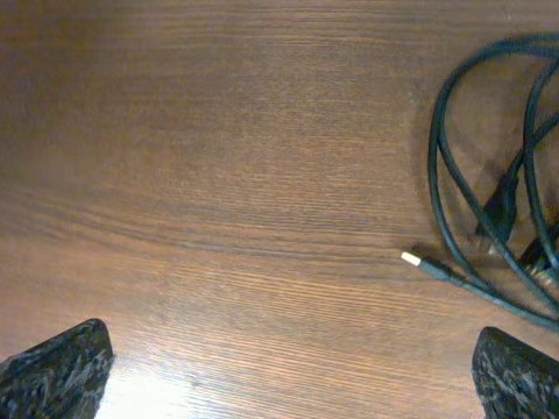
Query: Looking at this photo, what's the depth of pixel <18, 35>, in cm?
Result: approx. 36.2 centimeters
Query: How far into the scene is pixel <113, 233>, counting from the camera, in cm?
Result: approx. 30.8 centimeters
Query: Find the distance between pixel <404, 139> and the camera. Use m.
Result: approx. 0.260 meters
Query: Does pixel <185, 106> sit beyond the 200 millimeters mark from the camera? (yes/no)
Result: yes
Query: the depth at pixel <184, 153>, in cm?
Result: approx. 30.2 centimeters
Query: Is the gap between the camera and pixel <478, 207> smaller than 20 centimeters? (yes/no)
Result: no
